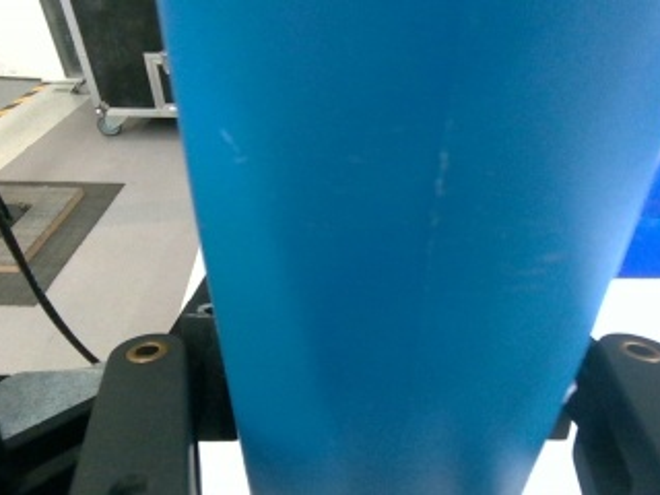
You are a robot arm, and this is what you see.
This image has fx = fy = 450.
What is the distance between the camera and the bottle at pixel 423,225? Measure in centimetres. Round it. About 5 centimetres
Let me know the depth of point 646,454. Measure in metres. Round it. About 0.06 metres
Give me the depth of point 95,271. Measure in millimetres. About 1285 millimetres
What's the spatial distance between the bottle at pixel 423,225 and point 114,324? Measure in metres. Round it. About 1.23 metres
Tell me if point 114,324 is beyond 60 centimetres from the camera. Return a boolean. True
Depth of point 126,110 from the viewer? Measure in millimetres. About 1965 millimetres
